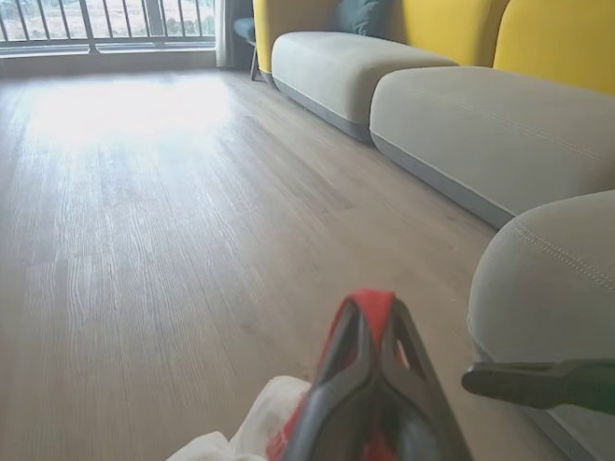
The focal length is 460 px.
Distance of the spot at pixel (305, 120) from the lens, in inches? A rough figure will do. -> 93
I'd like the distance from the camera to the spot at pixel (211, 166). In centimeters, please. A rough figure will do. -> 182
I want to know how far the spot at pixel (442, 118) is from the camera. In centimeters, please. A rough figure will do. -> 139
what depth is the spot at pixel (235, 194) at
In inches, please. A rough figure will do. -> 63
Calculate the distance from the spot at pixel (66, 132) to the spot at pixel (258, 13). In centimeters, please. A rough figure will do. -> 133
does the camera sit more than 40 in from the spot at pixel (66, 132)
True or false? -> True.
